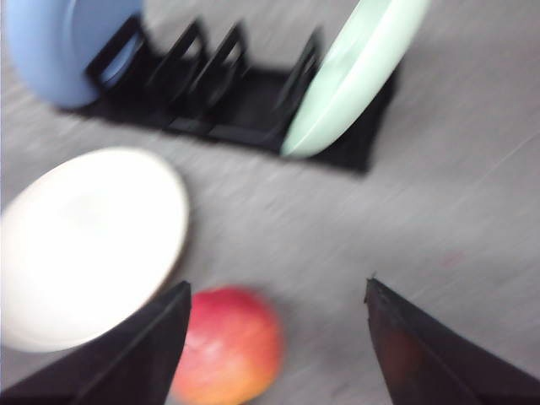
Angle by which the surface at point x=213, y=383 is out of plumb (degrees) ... 51
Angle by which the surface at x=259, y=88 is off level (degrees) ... 1
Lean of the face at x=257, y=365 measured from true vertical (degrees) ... 33
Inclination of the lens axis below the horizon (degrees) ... 57
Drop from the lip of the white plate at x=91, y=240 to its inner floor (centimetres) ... 2.1
